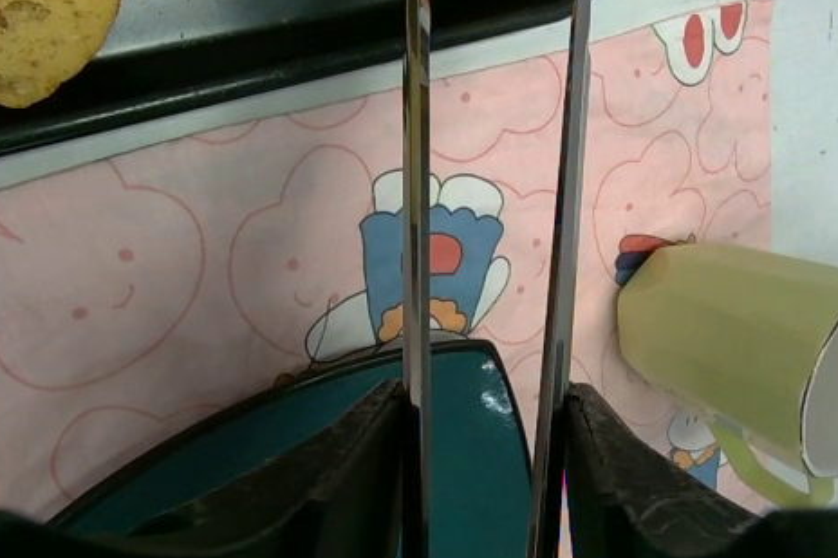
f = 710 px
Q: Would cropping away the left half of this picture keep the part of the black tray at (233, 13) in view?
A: No
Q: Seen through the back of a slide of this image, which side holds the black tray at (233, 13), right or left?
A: Right
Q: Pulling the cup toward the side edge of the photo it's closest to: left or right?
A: Right
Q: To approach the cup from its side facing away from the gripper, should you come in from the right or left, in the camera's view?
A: Right
